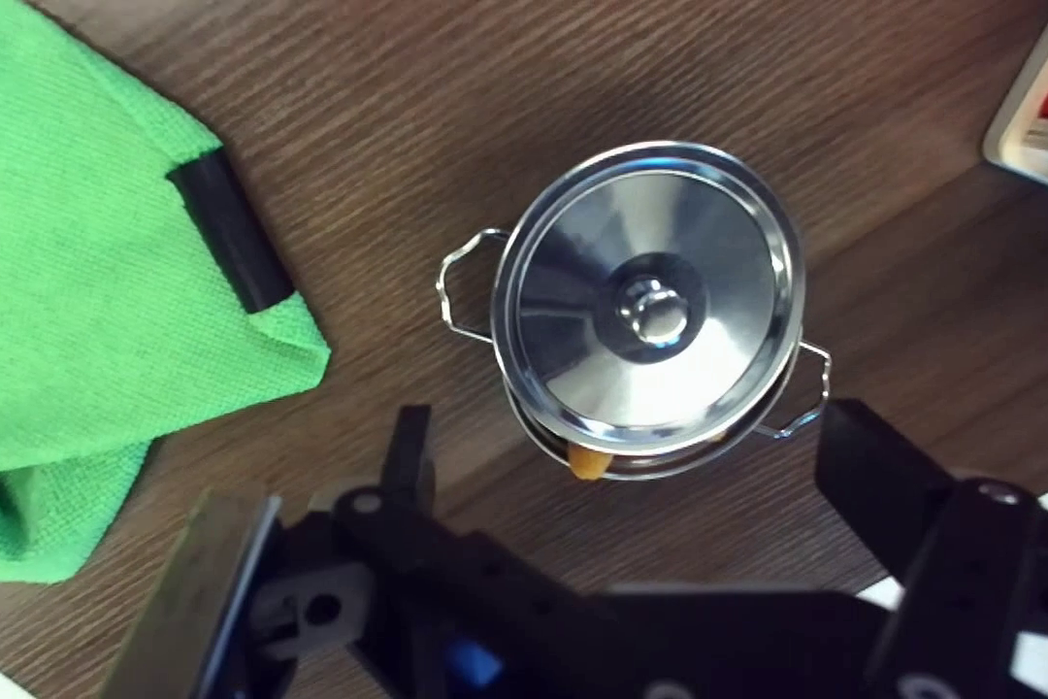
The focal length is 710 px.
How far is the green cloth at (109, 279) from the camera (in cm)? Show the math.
True size: about 15.6 cm
Edges: (109, 61), (109, 528)
Size in the image = 528 - 61 = 467 px
Depth = focal length * true size / size in the image = 710 * 15.6 / 467 = 23.7 cm
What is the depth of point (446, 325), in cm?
24.9
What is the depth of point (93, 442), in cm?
22.8
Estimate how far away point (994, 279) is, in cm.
26.8
